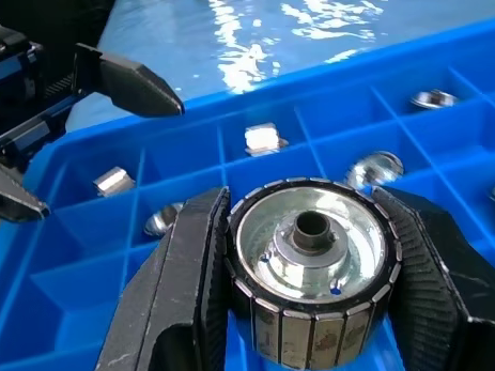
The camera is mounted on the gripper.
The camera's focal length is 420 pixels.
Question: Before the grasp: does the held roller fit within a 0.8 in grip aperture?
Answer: no

